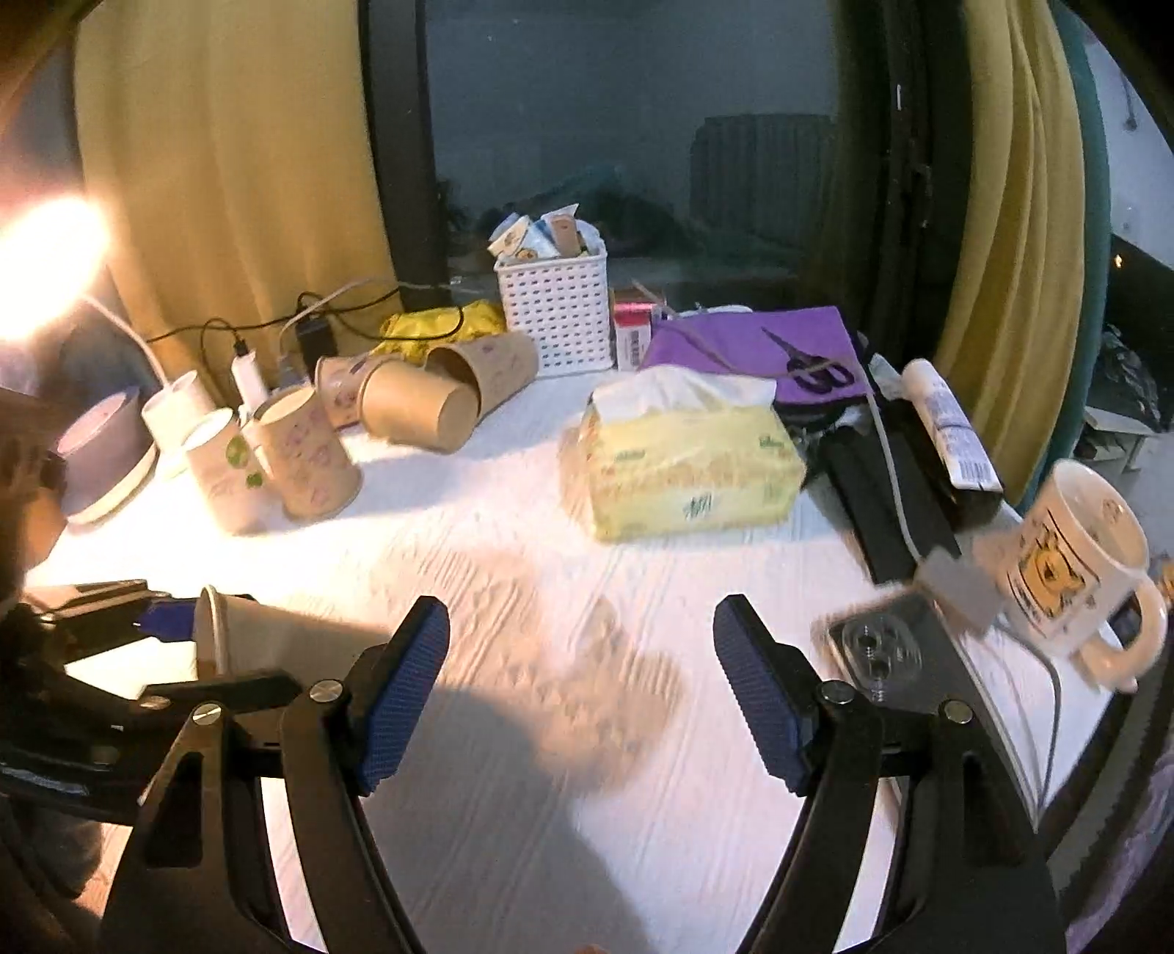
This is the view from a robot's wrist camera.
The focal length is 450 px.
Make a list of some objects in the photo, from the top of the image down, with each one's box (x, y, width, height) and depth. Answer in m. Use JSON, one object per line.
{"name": "white plastic basket", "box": [495, 251, 118, 126], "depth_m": 0.386}
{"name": "yellow plastic bag", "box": [373, 299, 134, 66], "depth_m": 0.417}
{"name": "purple folder", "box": [641, 307, 227, 98], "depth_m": 0.358}
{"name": "black scissors", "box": [762, 328, 94, 68], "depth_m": 0.333}
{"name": "white tube", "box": [902, 359, 101, 133], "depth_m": 0.216}
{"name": "yellow tissue pack", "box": [579, 406, 227, 136], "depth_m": 0.232}
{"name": "smartphone", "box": [827, 591, 205, 215], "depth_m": 0.166}

